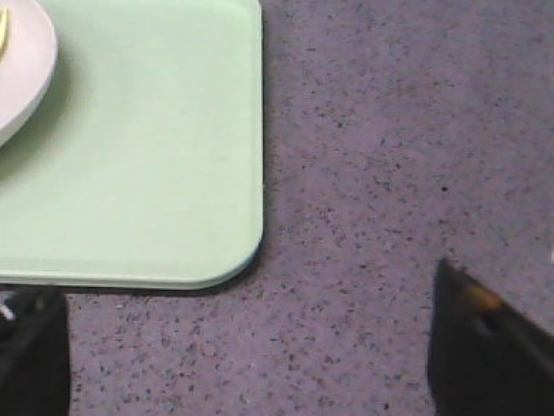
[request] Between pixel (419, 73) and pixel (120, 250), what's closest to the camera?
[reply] pixel (120, 250)
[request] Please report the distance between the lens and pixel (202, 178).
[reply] approximately 35.7 cm
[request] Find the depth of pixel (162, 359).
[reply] approximately 28.7 cm
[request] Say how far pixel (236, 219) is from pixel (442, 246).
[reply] approximately 9.8 cm
